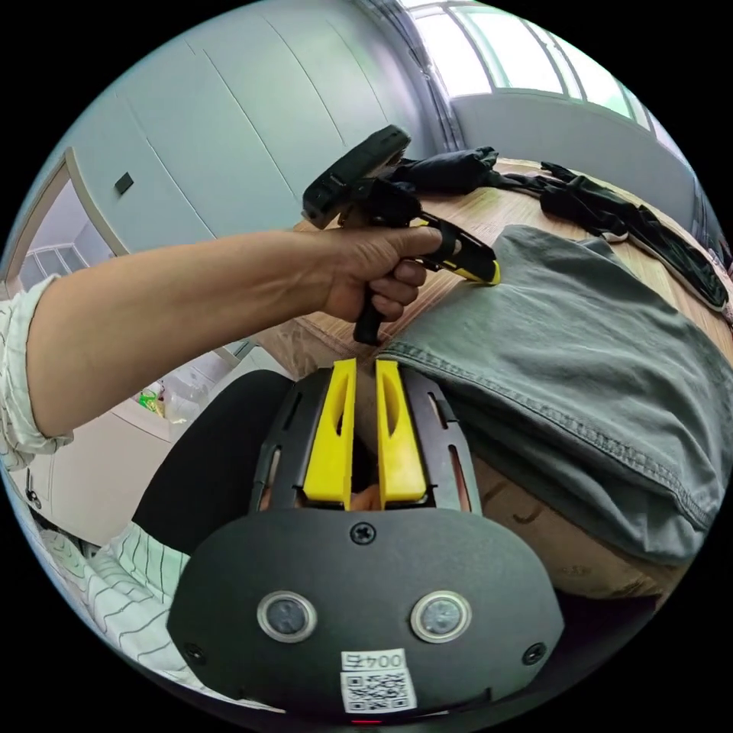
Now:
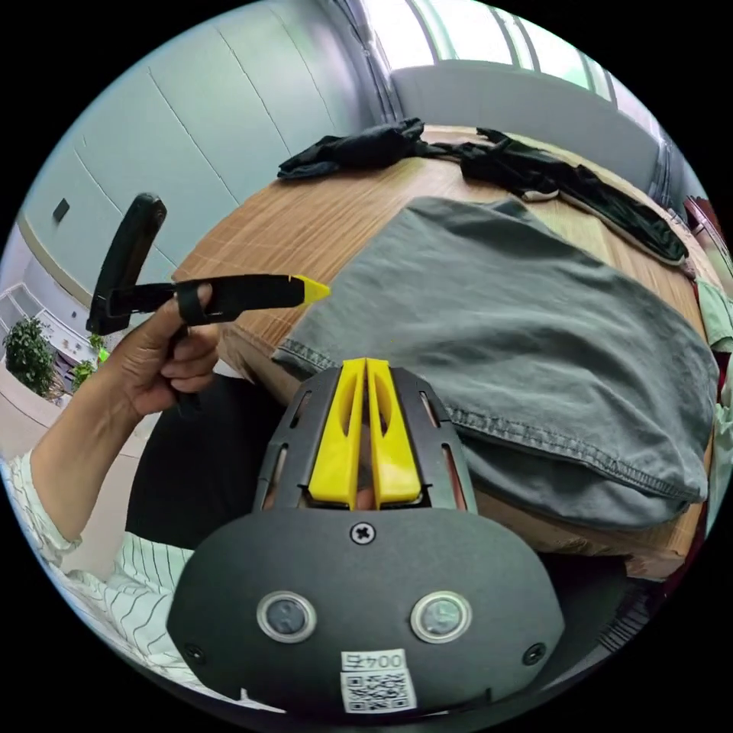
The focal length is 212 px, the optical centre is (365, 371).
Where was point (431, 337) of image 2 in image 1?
[555, 368]
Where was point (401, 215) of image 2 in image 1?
[499, 243]
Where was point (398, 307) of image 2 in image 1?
[518, 333]
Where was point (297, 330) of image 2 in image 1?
[410, 336]
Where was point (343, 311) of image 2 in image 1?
[462, 327]
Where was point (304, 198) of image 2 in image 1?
hidden
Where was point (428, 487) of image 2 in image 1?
on the gripper
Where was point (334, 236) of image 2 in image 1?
hidden
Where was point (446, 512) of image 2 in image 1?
on the gripper
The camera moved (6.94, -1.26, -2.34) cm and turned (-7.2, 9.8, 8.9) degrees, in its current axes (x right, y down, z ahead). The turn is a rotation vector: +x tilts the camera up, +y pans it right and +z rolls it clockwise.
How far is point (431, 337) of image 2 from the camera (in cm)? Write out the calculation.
Match in image 1: (555, 368)
Lens distortion: too large to triangulate
Depth by eye ≈ 17.7 cm
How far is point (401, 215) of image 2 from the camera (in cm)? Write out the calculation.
Match in image 1: (499, 243)
Lens distortion: too large to triangulate
Depth by eye ≈ 25.8 cm
